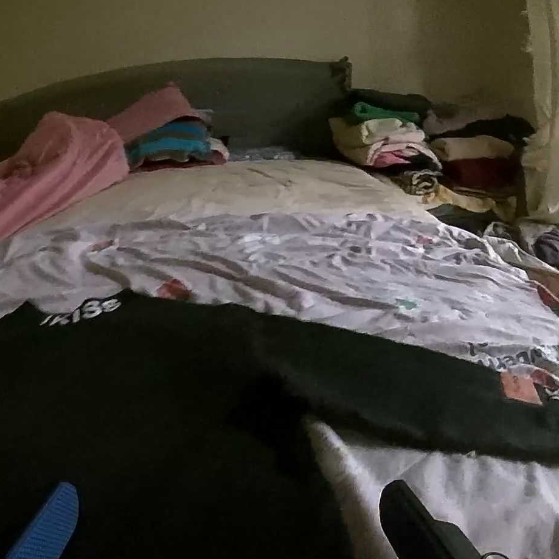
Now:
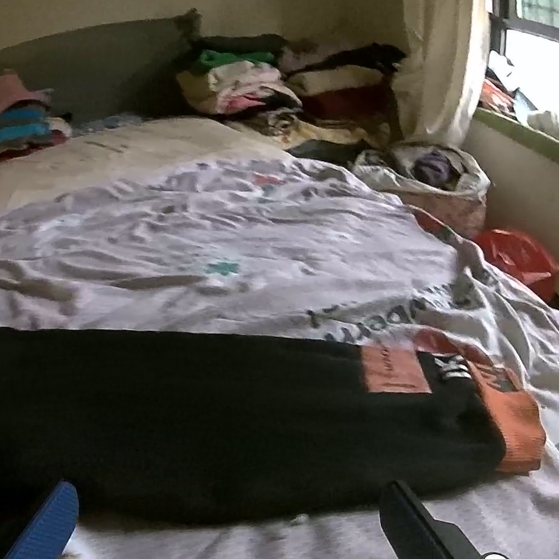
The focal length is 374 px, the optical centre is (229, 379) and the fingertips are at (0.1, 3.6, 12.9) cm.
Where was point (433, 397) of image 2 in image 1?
[543, 407]
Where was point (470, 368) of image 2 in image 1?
out of view
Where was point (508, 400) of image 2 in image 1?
out of view
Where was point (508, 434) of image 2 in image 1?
out of view
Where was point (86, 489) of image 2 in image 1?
[347, 414]
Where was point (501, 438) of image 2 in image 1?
out of view
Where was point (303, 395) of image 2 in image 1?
[470, 390]
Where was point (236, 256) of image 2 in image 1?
[413, 297]
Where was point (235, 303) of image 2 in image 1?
[420, 328]
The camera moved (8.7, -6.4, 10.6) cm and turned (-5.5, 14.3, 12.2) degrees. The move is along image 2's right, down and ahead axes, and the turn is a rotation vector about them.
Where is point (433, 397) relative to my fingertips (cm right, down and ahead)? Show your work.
Same point in image 1: (543, 407)
Lens distortion: too large to triangulate
Depth by eye ≈ 19.9 cm
Right of the camera ≈ 12.2 cm
Down from the camera ≈ 1.0 cm
Offset = (right, down, depth) - fingertips = (12.2, 1.0, 19.9) - (0.1, 3.6, 12.9) = (12.1, -2.6, 7.0) cm
Between the fingers? no
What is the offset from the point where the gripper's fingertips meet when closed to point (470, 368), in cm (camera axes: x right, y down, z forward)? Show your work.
Same point in image 1: out of view, so can't triangulate
Depth by eye ≈ 21.0 cm
Right of the camera ≈ 16.0 cm
Down from the camera ≈ -0.8 cm
Offset = (right, down, depth) - fingertips = (16.0, -0.8, 21.0) - (0.1, 3.6, 12.9) = (15.9, -4.4, 8.1) cm
Between the fingers? no
